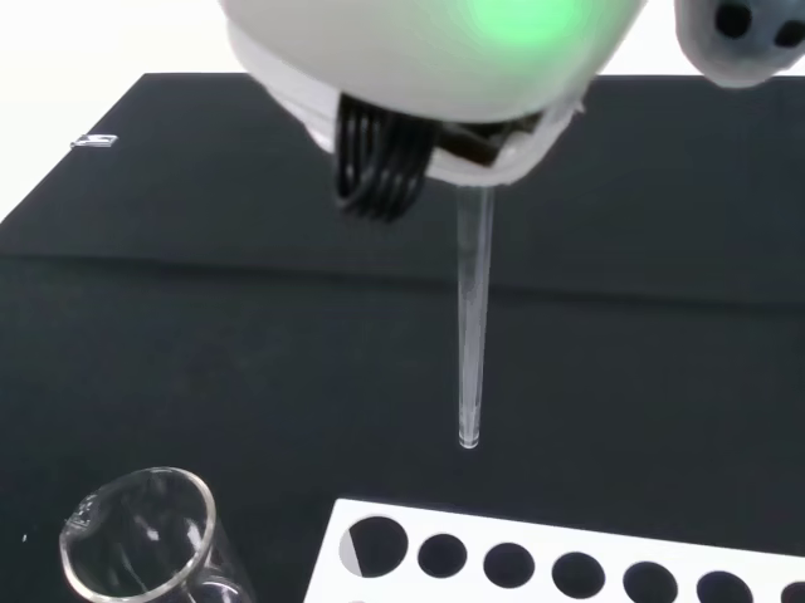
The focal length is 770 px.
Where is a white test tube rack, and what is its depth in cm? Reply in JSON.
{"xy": [542, 554], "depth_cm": 33.3}
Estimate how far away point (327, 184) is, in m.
0.71
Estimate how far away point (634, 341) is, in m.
0.54
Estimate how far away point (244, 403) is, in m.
0.53
